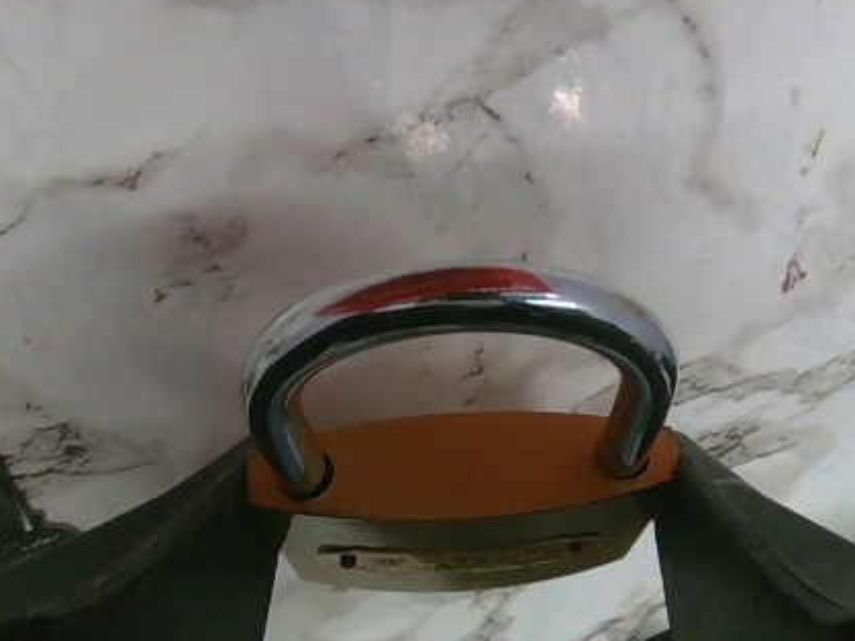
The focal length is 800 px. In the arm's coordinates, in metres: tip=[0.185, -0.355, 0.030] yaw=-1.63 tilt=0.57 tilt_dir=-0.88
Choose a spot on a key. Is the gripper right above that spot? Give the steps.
Key: at (21, 529)
Spot straight below the gripper: (471, 445)
Gap right in the image: about -0.078 m
Gap up in the image: about -0.007 m
Image right, in the arm's axes = (cos(yaw), sin(yaw)) = (cos(-1.63), sin(-1.63)) = (-0.059, -0.998)
Image up, in the arm's axes = (-sin(yaw), cos(yaw)) = (0.998, -0.059)
Move = gap right * image right + gap up * image up = -0.078 * (-0.059, -0.998) + (-0.007) * (0.998, -0.059) = (-0.002, 0.078) m
Target = tip + move = (0.185, -0.355) + (-0.002, 0.078) = (0.183, -0.277) m
Distance to move = sqrt((-0.002)^2 + 0.078^2) = 0.078 m
Lined up (within 0.02 m)? 0.078 >= 0.02, so no
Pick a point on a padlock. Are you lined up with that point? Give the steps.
Padlock: at (470, 499)
Spot straight below the gripper: (471, 445)
Gap right in the image: about -0.011 m
Gap up in the image: about 0.010 m, ignoring height (the point only appears below the landing spot because of the viewpoint)
Image right, in the arm's axes = (cos(yaw), sin(yaw)) = (cos(-1.63), sin(-1.63)) = (-0.059, -0.998)
Image up, in the arm's axes = (-sin(yaw), cos(yaw)) = (0.998, -0.059)
Move = gap right * image right + gap up * image up = -0.011 * (-0.059, -0.998) + 0.010 * (0.998, -0.059) = (0.011, 0.010) m
Target = tip + move = (0.185, -0.355) + (0.011, 0.010) = (0.196, -0.345) m
Distance to move = sqrt(0.011^2 + 0.010^2) = 0.015 m
Lined up (within 0.02 m)? 0.015 < 0.02, so yes
